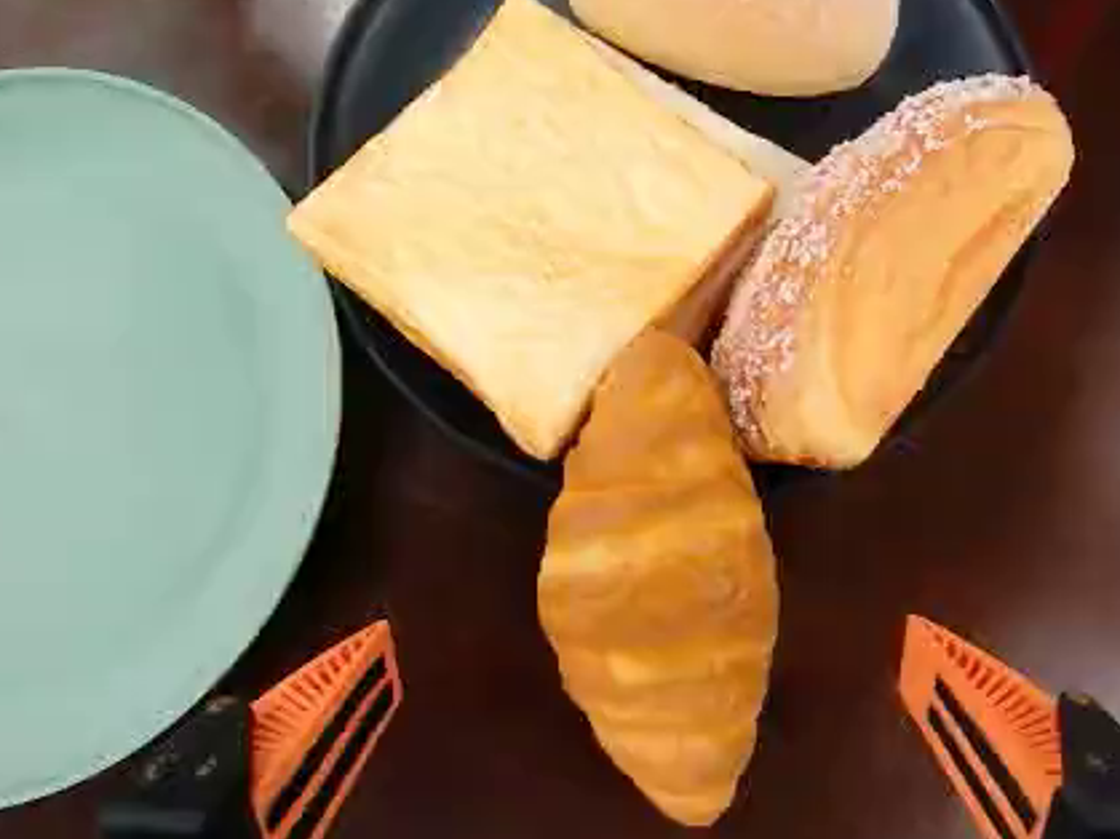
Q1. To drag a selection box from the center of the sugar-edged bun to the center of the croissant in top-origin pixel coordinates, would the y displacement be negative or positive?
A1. positive

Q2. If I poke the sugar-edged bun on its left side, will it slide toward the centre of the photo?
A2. no

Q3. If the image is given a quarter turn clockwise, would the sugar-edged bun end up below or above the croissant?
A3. below

